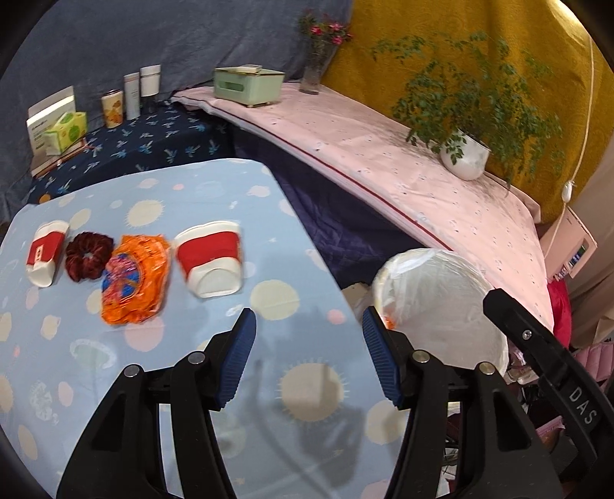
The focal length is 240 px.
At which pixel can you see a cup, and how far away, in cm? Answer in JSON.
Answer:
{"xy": [211, 265], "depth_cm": 21.4}

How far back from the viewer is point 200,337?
0.205m

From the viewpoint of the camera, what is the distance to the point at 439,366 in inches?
2.61

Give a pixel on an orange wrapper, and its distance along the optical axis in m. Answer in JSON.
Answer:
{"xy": [134, 280], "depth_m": 0.216}

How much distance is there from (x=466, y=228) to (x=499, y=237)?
14.3cm

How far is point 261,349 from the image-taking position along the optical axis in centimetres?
21.4

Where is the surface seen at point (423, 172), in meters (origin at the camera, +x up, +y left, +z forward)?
(0.195, -0.295, 0.531)

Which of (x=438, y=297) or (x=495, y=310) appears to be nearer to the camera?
(x=495, y=310)

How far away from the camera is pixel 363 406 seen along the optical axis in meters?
0.191

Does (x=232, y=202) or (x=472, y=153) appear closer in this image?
(x=232, y=202)

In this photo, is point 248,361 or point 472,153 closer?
point 248,361

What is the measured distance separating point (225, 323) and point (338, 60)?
121.0 cm

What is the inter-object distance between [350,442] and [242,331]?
0.173m

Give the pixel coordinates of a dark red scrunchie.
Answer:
[89, 256]

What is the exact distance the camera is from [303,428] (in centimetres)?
16.8

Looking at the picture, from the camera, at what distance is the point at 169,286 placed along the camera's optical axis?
0.232m

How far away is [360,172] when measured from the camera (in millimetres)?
417

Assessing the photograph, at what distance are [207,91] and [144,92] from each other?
0.266 metres

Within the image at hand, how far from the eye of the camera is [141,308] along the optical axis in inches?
7.18

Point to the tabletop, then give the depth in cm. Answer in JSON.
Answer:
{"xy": [182, 336], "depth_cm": 20.1}

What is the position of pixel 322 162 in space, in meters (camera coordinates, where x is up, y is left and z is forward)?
(0.171, -0.029, 0.443)
